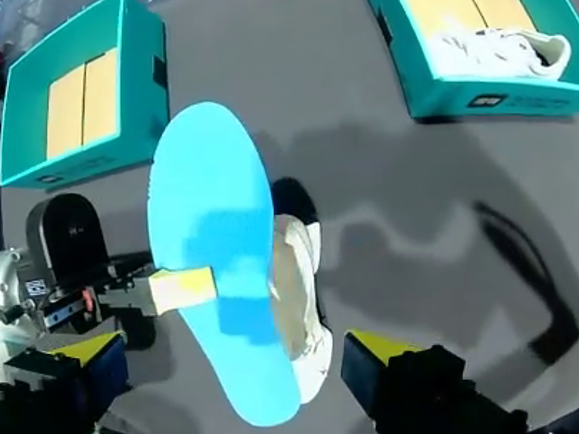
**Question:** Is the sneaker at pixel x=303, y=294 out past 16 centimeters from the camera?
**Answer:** Yes.

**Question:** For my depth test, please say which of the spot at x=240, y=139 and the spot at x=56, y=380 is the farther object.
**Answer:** spot at x=240, y=139

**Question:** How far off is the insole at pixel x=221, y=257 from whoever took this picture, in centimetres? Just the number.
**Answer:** 18.8

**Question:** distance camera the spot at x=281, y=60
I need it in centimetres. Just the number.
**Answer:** 45.5

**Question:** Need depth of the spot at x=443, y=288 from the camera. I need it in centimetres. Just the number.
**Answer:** 41.4

